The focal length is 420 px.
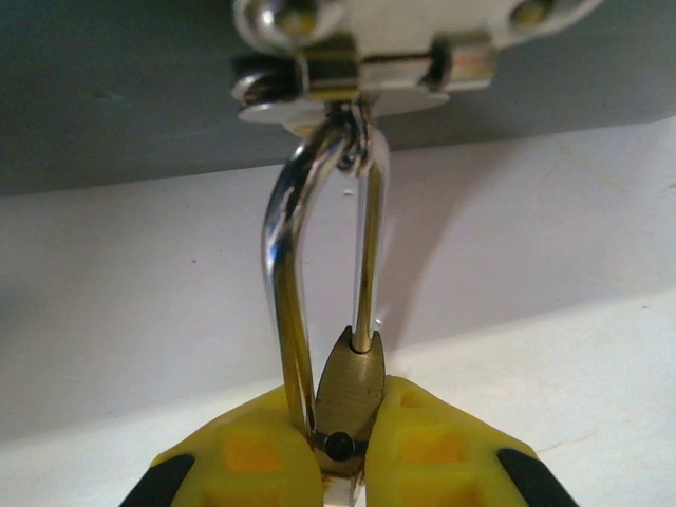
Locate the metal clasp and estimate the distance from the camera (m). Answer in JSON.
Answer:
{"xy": [364, 64], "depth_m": 0.050}

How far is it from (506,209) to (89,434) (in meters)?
0.13

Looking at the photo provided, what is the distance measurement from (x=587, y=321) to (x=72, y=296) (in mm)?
144

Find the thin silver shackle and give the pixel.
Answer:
(283, 275)

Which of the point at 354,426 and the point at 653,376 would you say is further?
the point at 653,376

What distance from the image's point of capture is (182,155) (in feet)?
0.30

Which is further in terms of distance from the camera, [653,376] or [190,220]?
[653,376]

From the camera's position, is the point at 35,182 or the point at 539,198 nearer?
the point at 35,182

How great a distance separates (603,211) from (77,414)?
15.6 centimetres

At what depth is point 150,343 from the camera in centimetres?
10.7

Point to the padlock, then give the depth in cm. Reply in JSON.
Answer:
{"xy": [354, 381], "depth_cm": 8.3}

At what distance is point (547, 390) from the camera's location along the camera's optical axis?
0.404ft

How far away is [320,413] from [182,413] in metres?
0.05

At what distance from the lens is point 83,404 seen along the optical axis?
0.11m

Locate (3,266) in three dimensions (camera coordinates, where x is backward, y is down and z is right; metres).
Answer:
(-0.101, 0.003, -0.082)

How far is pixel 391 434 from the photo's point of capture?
0.07 meters

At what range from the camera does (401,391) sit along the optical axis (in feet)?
0.28

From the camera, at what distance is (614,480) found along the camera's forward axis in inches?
5.04

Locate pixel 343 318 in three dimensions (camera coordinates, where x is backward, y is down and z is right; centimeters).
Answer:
(-11.3, 1.8, 0.1)

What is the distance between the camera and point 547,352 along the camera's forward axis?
0.12 meters
